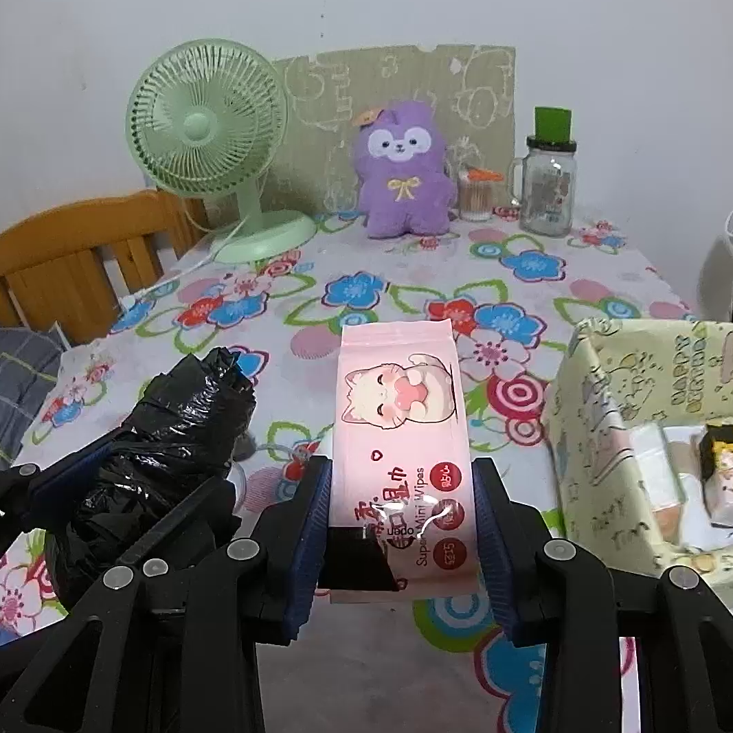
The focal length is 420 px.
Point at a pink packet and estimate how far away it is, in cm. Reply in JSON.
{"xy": [401, 479], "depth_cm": 11.1}
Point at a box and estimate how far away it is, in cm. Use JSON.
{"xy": [622, 374], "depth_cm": 23.7}
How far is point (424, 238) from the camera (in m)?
0.574
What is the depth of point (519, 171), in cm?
64.1
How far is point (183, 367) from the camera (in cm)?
13.4
